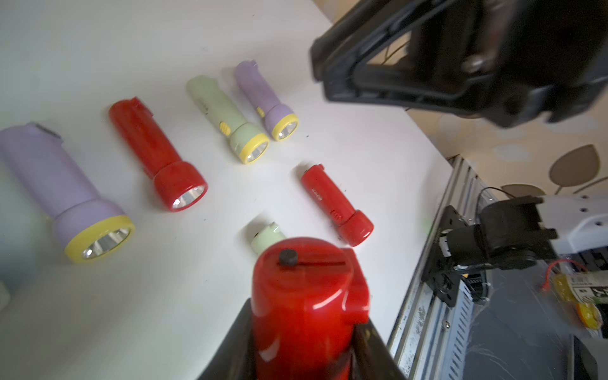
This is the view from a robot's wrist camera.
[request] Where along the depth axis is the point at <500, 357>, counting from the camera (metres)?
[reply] around 0.366 metres
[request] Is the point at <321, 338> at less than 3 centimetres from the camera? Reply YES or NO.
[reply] NO
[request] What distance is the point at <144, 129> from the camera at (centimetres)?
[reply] around 22.0 centimetres
